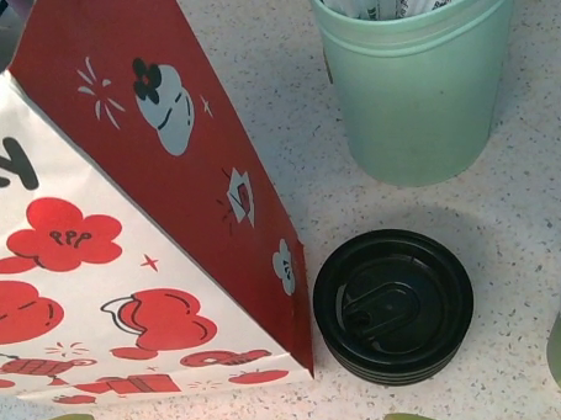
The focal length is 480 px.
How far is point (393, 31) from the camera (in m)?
0.238
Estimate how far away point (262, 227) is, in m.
0.267
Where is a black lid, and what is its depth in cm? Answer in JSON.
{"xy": [392, 291], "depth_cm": 29.9}
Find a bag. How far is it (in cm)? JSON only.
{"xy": [77, 240], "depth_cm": 15.6}
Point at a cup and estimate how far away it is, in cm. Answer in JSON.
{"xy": [417, 78], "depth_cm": 26.4}
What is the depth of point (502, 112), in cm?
36.1
